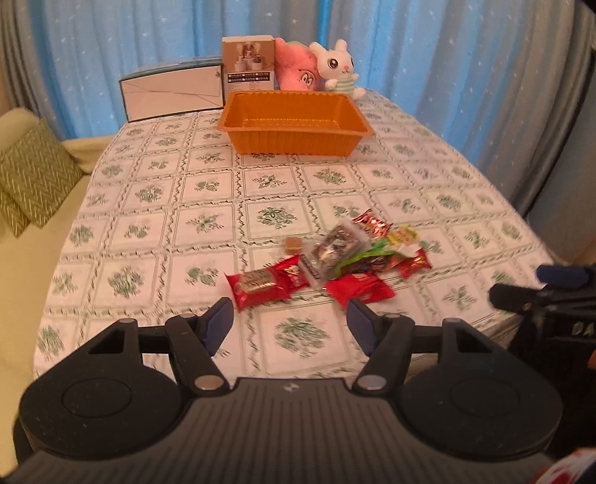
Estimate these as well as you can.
Is it more than 29 inches from the camera to the surface at [136, 169]? Return JSON.
Answer: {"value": false}
From the camera, how far is the surface at [401, 312] in inches? Return JSON.
Answer: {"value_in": 11}
The surface at [174, 20] — depth in inches? Return JSON.
Answer: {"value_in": 28}
Tell me how far into the scene the surface at [337, 368] sits, measured from the camera. Measure in inches. Return JSON.
Answer: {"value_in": 10}
Looking at this photo, what's the depth of the surface at [485, 210] in inches? Return JSON.
Answer: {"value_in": 17}
what depth is the surface at [394, 414] at
Measure in inches. Return JSON.
Answer: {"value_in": 2}
